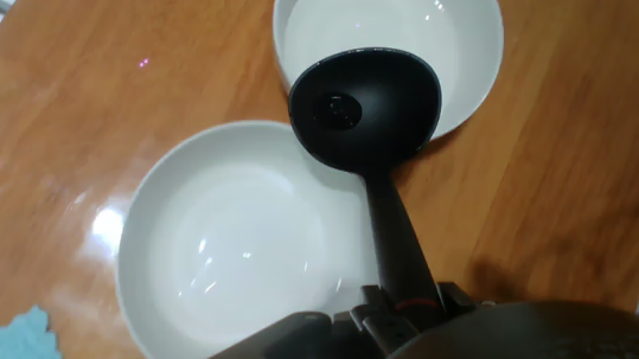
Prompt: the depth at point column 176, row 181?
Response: Point column 176, row 181 sits about 0.370 metres away.

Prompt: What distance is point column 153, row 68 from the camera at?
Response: Its depth is about 0.441 metres.

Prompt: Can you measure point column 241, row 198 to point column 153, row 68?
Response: Somewhere around 0.135 metres.

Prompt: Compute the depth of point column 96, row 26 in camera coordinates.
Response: 0.440 metres.

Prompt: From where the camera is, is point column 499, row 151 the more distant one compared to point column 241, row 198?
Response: yes

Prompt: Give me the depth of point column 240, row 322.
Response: Somewhere near 0.407 metres.

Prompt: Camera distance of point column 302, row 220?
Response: The camera is 0.419 metres from point column 302, row 220.

